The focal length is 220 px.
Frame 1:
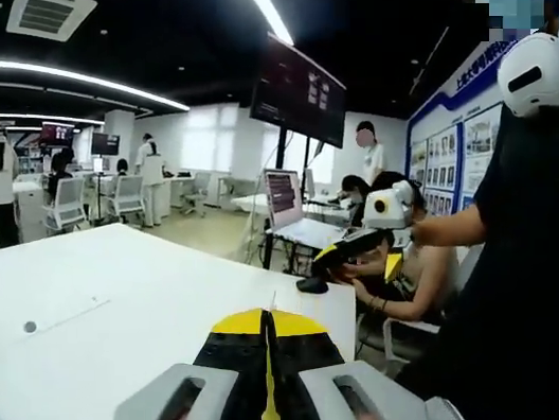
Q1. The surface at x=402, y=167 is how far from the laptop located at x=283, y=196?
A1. 3.917 metres

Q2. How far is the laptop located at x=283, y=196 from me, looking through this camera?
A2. 0.940 metres

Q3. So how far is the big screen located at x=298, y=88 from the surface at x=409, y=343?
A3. 1.175 metres

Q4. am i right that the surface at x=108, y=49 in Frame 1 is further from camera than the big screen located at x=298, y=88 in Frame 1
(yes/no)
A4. Yes

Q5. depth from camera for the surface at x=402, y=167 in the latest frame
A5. 3.908 metres

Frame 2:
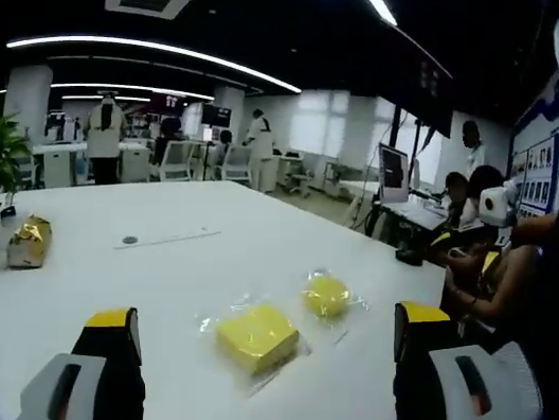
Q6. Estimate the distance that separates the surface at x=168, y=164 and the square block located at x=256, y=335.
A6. 2.619 metres

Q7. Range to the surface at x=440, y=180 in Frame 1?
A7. 2.237 metres

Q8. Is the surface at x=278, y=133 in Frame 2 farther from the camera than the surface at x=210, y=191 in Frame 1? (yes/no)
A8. Yes

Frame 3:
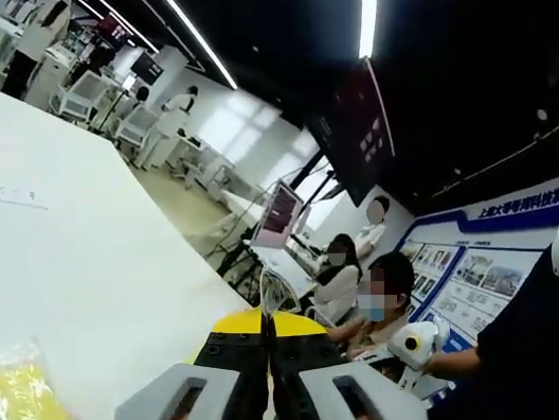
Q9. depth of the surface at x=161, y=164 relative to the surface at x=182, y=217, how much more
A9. 0.981 metres

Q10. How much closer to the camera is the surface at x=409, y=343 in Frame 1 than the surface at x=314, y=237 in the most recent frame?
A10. 3.746 metres

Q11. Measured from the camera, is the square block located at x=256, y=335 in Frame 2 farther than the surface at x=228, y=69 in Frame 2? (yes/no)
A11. No

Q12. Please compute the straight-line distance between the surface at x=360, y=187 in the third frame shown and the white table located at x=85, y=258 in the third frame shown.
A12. 0.994 metres

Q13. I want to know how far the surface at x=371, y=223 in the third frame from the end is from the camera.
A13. 0.369 metres

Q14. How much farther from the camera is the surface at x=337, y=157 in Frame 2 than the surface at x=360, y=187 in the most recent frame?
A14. 3.991 metres

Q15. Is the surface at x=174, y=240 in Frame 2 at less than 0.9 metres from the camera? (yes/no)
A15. Yes

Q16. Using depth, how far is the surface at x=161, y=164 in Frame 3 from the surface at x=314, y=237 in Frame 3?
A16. 3.340 metres

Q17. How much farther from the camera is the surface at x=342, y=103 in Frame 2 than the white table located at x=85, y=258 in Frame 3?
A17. 4.463 metres

